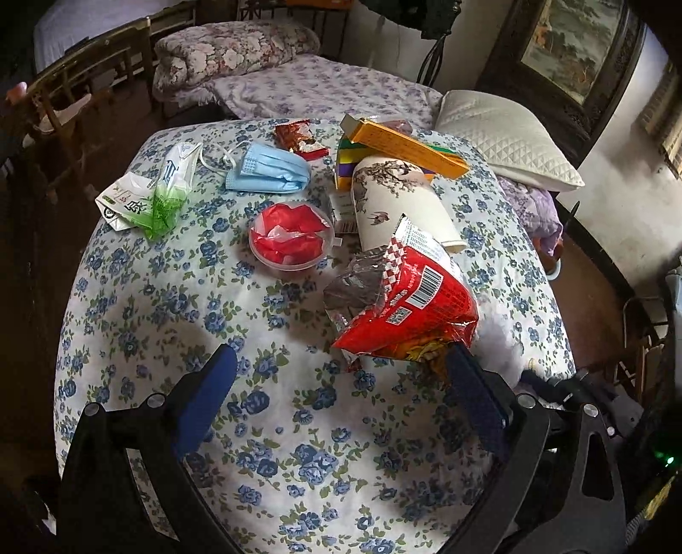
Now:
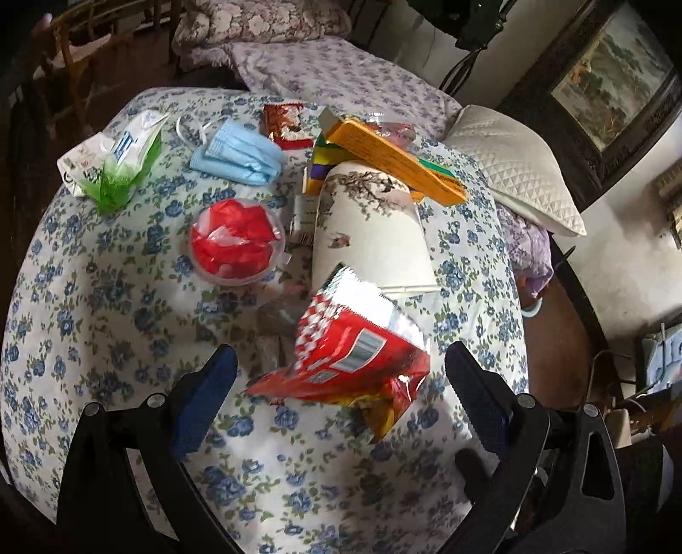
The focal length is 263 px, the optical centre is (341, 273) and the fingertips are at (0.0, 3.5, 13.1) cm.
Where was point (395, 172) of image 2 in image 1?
[409, 157]
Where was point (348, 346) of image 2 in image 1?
[417, 281]
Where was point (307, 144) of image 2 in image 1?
[323, 153]
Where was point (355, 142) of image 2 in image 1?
[374, 138]
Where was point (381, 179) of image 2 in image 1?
[399, 165]
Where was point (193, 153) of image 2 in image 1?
[225, 176]
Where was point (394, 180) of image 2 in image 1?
[409, 164]
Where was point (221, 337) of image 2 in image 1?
[292, 321]
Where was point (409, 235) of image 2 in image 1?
[432, 204]
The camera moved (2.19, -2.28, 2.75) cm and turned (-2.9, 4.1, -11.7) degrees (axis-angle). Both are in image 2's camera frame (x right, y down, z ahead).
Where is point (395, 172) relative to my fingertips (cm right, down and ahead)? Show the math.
Same point in image 1: (409, 157)
Lens distortion: too large to triangulate
Depth ≈ 15.1 cm
Right of the camera ≈ 3.3 cm
Down from the camera ≈ -6.2 cm
From the fingertips = (right, down, depth) - fingertips = (3.3, -6.2, 15.1) - (0.0, 3.5, 13.1) = (3.3, -9.7, 2.0) cm
Between the fingers? no
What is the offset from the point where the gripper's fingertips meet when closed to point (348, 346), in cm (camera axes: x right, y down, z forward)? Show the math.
Same point in image 1: (417, 281)
Lens distortion: small
Without the rotation = (417, 281) rotated by (2.9, -4.1, 11.7) degrees = (395, 281)
Parallax in y = 281 - 346 = -65 px
Pixels from centre = 281 - 273 = 8 px
Depth = (focal length × move down - pixels from centre × move ahead) / parallax = (263 × (-2.28) - 8 × 2.75) / (-65) = (-599.64 - 22) / (-65) = -621.64 / (-65) = 9.6 cm
Right of the camera = (x - centre x) × depth / focal length = (348 - 341) × 9.6 / 263 = 0.3 cm
Down from the camera = (y - centre y) × depth / focal length = (346 - 273) × 9.6 / 263 = 2.7 cm
From the fingertips = (right, down, depth) - fingertips = (0.3, 2.7, 9.6) - (0.0, 3.5, 13.1) = (0.3, -0.8, -3.5) cm
Between the fingers? maybe
